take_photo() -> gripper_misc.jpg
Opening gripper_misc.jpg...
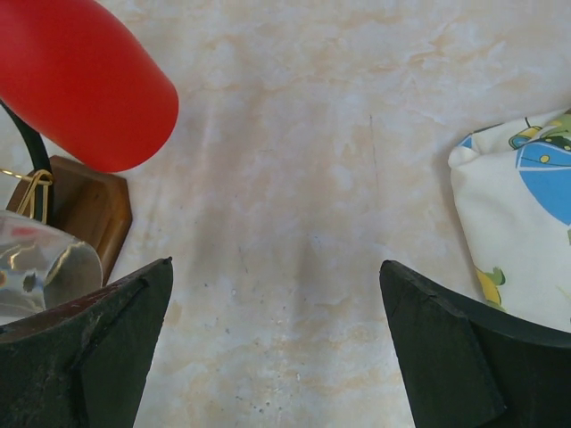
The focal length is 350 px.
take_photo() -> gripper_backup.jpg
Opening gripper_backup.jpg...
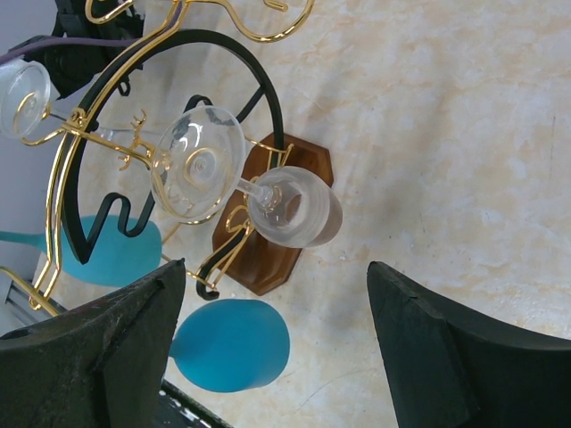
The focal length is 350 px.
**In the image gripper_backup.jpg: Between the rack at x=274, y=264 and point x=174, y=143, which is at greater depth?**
The rack at x=274, y=264.

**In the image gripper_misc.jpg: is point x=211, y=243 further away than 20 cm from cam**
Yes.

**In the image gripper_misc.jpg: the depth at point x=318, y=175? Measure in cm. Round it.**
30 cm.

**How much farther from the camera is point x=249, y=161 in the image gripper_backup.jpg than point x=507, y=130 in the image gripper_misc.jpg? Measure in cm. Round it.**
25 cm.

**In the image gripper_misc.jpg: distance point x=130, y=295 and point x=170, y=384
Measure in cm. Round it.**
22 cm.

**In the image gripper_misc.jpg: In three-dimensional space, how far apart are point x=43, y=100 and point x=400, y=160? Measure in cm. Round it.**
25 cm.

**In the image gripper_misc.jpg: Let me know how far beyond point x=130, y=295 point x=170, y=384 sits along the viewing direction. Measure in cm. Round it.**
18 cm.

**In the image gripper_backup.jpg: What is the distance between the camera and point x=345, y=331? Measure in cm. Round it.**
42 cm.

